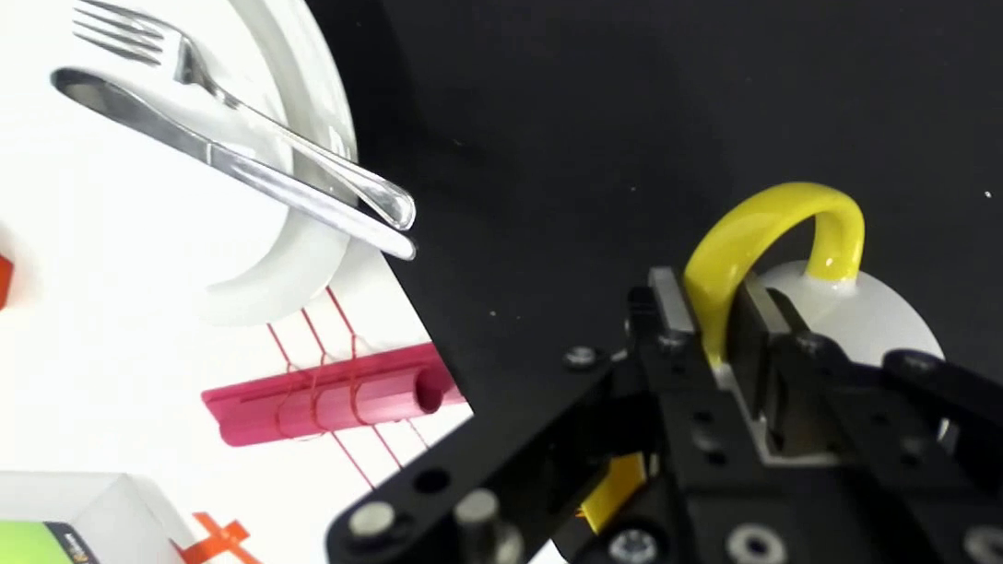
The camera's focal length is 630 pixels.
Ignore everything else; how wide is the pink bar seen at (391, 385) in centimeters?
Close to 4.1 centimetres.

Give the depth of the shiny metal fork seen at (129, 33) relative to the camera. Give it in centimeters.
Roughly 28.6 centimetres from the viewpoint.

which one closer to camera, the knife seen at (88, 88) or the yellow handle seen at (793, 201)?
It's the yellow handle.

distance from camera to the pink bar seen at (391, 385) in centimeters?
34.4 centimetres from the camera.

